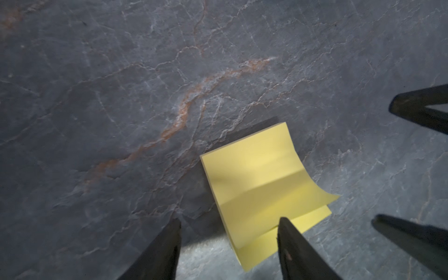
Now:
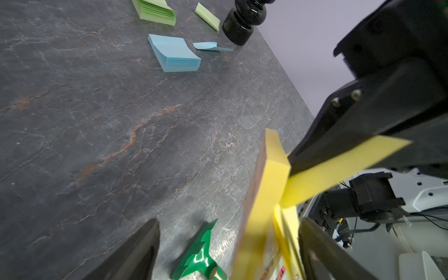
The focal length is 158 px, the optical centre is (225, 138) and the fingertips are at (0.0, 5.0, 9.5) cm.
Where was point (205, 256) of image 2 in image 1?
out of view
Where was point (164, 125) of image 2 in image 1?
[239, 98]
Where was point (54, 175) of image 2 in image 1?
[51, 170]
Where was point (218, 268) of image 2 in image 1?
out of view
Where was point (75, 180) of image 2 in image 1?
[81, 184]
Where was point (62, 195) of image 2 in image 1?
[60, 208]
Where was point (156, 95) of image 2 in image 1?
[235, 31]
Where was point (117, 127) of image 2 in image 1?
[158, 92]
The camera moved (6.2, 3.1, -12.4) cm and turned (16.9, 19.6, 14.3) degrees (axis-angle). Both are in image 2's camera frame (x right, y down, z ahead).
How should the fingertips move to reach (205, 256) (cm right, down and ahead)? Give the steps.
Match in image 1: out of view, so can't triangulate
Estimated depth ≈ 19.5 cm
Right of the camera ≈ -2.6 cm
Down from the camera ≈ 13.8 cm
Offset = (right, down, depth) − fingertips = (-2.6, 13.8, 19.5) − (0.0, 5.0, 9.5) = (-2.6, 8.8, 10.0) cm
Between the fingers? no
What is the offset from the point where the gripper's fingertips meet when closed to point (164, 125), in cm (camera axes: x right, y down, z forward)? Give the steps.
Match in image 1: (239, 98)
Lens distortion: small
With the camera's turn undone = (239, 98) rotated by (-16.9, -19.6, -14.3) degrees = (180, 150)
Shift in y = 150 − 125 = 25 px
Pixels from centre = 150 − 138 = 12 px
Depth = (focal length × move down − pixels from centre × move ahead) ÷ shift = (158 × 3.1 − 12 × (-12.4)) ÷ 25 = (489.8 − (-148.8)) ÷ 25 = 638.6 ÷ 25 = 25.5 cm
Right of the camera ≈ -10.0 cm
Down from the camera ≈ -1.9 cm
Offset = (right, down, depth) − fingertips = (-10.0, -1.9, 25.5) − (0.0, 5.0, 9.5) = (-10.0, -6.9, 16.0) cm
Between the fingers? no
